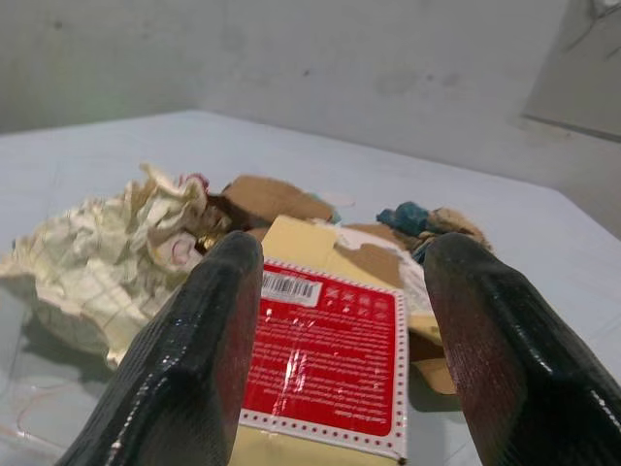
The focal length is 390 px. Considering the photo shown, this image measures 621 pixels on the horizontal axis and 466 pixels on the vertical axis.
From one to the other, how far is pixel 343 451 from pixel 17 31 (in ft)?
3.698

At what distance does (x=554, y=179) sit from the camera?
863 millimetres

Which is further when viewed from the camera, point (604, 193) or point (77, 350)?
point (604, 193)

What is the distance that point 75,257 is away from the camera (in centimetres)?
20.5

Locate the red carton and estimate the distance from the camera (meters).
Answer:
(325, 345), 0.172 meters

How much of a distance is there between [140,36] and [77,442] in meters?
0.977

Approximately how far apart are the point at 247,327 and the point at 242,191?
0.872 feet

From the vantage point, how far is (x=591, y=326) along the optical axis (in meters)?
0.303

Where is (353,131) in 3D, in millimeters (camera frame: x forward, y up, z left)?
(876, 221, -102)

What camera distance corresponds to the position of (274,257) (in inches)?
8.56

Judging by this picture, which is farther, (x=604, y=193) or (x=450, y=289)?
(x=604, y=193)

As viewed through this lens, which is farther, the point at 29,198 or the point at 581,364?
the point at 29,198

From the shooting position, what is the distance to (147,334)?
64mm

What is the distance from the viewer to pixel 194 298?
67 millimetres

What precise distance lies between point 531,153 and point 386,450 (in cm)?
89.3

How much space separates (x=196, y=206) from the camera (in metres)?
0.230

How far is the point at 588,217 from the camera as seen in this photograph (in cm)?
72.6

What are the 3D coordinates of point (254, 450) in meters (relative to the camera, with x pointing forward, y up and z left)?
(0.139, -0.078, 0.019)
